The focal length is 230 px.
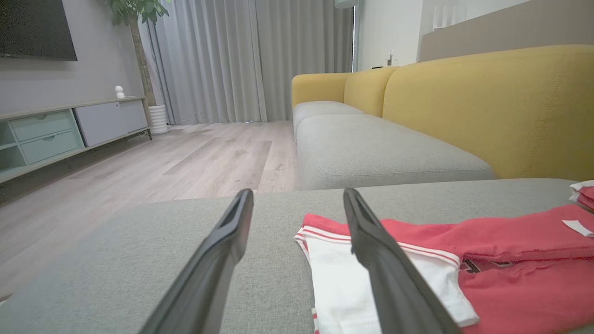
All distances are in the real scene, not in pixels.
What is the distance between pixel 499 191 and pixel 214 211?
1.732 feet

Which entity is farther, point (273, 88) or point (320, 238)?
point (273, 88)

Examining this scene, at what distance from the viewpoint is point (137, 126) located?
243.8cm

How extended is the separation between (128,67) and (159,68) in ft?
2.041

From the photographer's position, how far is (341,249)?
257 mm

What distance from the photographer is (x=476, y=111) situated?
2.590 ft

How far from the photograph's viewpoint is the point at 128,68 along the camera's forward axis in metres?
2.777

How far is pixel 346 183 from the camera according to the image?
62.1cm

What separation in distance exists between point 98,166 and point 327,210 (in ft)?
7.341

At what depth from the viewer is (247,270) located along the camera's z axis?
25.2 centimetres

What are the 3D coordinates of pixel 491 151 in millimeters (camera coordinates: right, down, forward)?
(637, -52, 723)

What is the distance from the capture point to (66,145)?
1.609 m

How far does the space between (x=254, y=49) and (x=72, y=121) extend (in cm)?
240.1

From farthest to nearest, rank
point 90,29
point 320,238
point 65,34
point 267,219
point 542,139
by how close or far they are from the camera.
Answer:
point 90,29 → point 65,34 → point 542,139 → point 267,219 → point 320,238

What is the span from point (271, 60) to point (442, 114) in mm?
2948

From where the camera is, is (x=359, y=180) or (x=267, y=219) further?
(x=359, y=180)

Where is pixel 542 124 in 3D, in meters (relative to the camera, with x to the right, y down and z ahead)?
(0.667, -0.117, 0.587)

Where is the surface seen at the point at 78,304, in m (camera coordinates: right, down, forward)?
(-0.228, 0.144, 0.216)

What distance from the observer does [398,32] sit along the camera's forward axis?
200.0cm

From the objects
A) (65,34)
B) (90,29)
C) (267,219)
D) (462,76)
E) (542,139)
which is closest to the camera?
(267,219)

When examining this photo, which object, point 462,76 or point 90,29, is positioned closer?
point 462,76

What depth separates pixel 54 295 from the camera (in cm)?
22.8

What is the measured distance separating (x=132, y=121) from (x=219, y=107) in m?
1.393
